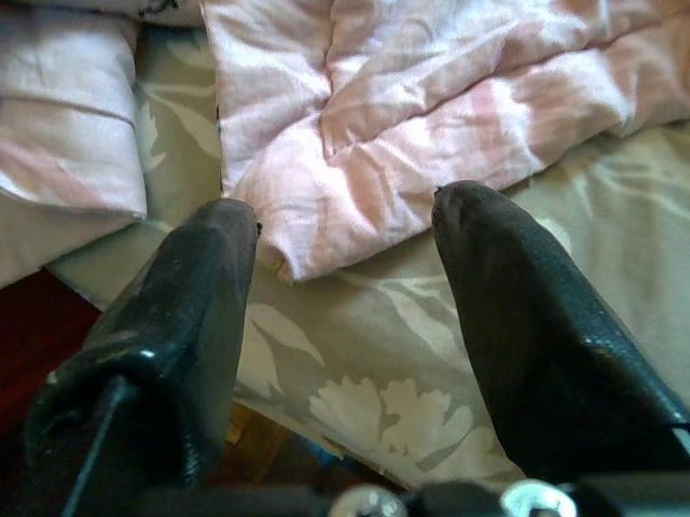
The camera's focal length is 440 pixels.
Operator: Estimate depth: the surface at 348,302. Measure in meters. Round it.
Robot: 0.18 m
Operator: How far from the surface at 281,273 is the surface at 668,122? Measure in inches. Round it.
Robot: 7 in
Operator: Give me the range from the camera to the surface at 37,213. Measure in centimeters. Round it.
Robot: 19 cm
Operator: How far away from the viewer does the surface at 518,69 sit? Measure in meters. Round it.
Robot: 0.18 m
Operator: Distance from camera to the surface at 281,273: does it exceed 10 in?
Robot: no
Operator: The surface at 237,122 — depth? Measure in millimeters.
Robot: 176 mm
